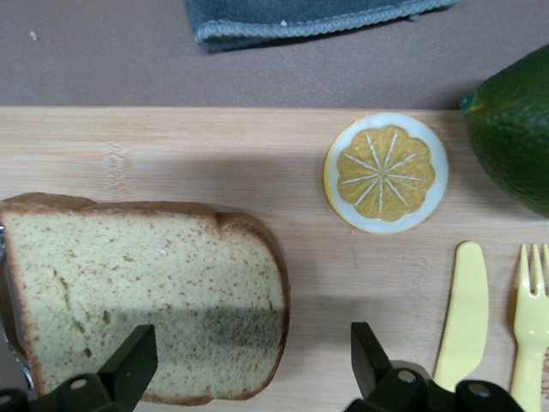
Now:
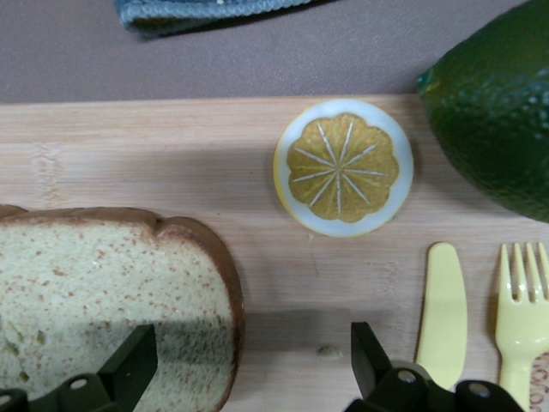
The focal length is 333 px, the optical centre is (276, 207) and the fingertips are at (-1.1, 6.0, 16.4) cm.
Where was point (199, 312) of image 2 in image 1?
[253, 298]
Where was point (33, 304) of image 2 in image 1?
[103, 286]
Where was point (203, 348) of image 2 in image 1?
[254, 330]
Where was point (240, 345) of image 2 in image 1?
[287, 328]
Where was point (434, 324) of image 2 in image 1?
[458, 315]
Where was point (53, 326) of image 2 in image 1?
[119, 307]
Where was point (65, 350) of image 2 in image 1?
[128, 329]
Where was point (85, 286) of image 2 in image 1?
[151, 271]
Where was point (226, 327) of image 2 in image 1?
[277, 311]
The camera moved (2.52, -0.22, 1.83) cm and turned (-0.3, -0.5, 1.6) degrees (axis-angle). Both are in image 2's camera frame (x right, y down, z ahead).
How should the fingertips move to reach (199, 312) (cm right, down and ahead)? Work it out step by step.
In image 1: (253, 298)
Lens distortion: small
Without the rotation = (253, 298) rotated by (0.3, 0.5, -1.6) degrees = (258, 297)
Parallax in x = 258 − 199 = 59 px
Pixels from centre = 258 − 276 = -18 px
Depth = (focal length × move right − pixels from centre × move ahead) ÷ parallax = (333 × 2.52 − (-18) × 1.83) ÷ 59 = (839.16 − (-32.94)) ÷ 59 = 872.1 ÷ 59 = 14.8 cm
Right of the camera = (x − centre x) × depth ÷ focal length = (199 − 276) × 14.8 ÷ 333 = -3.4 cm
Down from the camera = (y − centre y) × depth ÷ focal length = (312 − 207) × 14.8 ÷ 333 = 4.7 cm
From the fingertips = (right, down, depth) − fingertips = (-3.4, 4.7, 14.8) − (-1.1, 6.0, 16.4) = (-2.3, -1.3, -1.6) cm
Would closing now pinch that exact spot? maybe
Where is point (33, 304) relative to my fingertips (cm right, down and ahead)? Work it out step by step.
In image 1: (103, 286)
Lens distortion: small
Without the rotation = (103, 286) rotated by (0.3, 0.5, -1.6) degrees = (109, 289)
Parallax in x = 109 − 33 = 76 px
Pixels from centre = 109 − 276 = -167 px
Depth = (focal length × move right − pixels from centre × move ahead) ÷ parallax = (333 × 2.52 − (-167) × 1.83) ÷ 76 = (839.16 − (-305.61)) ÷ 76 = 1144.77 ÷ 76 = 15.1 cm
Right of the camera ≈ -11.2 cm
Down from the camera ≈ 4.4 cm
From the fingertips = (right, down, depth) − fingertips = (-11.2, 4.4, 15.1) − (-1.1, 6.0, 16.4) = (-10.1, -1.6, -1.3) cm
Would closing now pinch that exact spot? no
